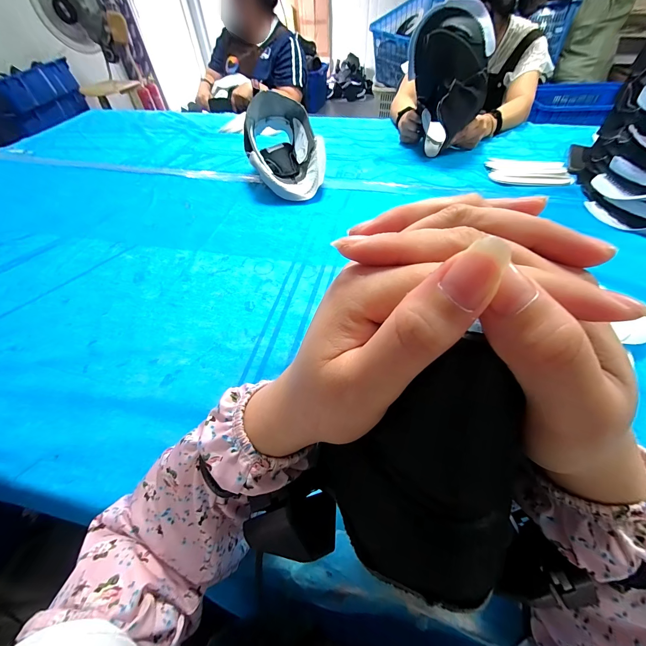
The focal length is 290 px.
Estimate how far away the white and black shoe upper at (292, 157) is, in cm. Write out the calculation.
Endpoints: (254, 96), (314, 196)
True span ≈ 28.2 cm
Span in the image = sqrt((314 - 254)^2 + (196 - 96)^2) = 117 px
Distance = focal length * true span / span in the image = 290 * 28.2 / 117 = 69.9 cm
